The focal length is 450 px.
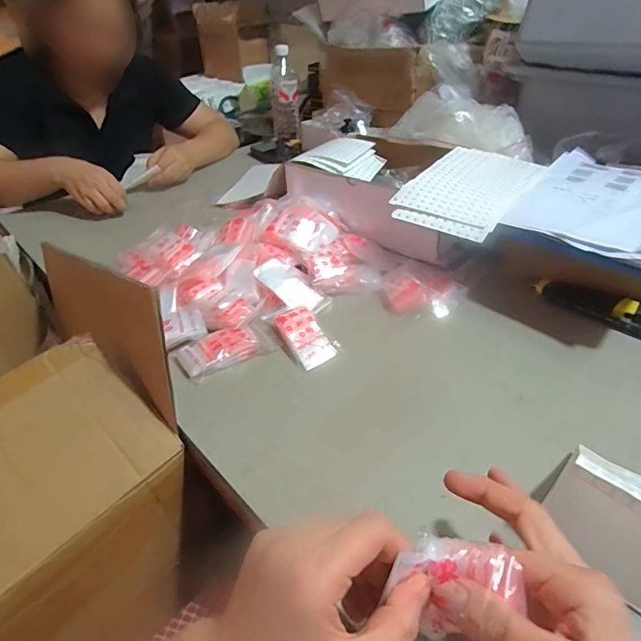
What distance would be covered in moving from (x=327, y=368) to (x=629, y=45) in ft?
2.139

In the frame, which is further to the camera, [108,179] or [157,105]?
[157,105]

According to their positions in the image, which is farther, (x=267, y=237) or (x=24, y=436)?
(x=267, y=237)

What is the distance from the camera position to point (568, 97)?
0.750m

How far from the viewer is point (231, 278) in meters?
0.621

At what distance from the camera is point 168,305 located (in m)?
0.580

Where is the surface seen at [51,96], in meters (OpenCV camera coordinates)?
(-0.566, -0.470, 0.939)

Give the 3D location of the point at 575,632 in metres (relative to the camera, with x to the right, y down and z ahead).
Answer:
(0.120, 0.148, 0.211)

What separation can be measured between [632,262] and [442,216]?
213mm

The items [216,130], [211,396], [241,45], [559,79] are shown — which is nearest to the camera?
[211,396]

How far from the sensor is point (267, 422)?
46.0 centimetres

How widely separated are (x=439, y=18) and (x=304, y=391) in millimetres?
789

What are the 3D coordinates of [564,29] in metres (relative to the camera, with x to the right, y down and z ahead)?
(0.381, -0.455, 0.697)

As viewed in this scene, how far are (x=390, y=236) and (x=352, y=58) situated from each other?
1.614ft

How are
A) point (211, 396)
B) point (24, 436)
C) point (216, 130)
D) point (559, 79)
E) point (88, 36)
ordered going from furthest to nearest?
point (216, 130) > point (88, 36) > point (559, 79) > point (211, 396) > point (24, 436)

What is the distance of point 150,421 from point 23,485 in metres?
0.114

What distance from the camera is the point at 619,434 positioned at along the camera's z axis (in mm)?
433

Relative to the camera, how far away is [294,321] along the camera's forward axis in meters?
0.544

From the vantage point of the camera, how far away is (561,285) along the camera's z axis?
24.32 inches

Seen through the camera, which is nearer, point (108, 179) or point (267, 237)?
point (267, 237)

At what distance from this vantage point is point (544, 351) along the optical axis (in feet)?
1.732

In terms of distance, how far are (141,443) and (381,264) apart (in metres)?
0.399

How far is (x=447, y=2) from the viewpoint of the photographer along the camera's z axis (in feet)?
2.794
